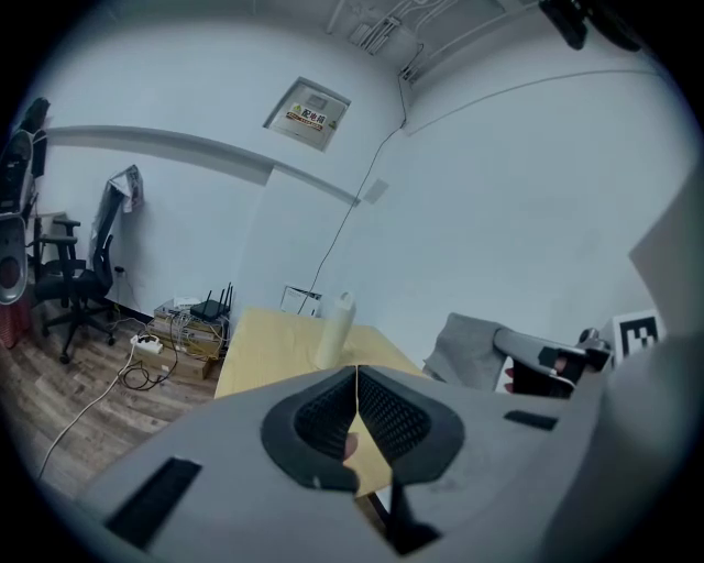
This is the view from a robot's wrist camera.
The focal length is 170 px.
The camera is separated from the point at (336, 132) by ninety-five centimetres.
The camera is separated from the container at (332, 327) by thirty-eight centimetres.
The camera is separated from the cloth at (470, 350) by eighteen centimetres.
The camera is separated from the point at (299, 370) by thirty-six centimetres.
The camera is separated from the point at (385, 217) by one hundred centimetres.
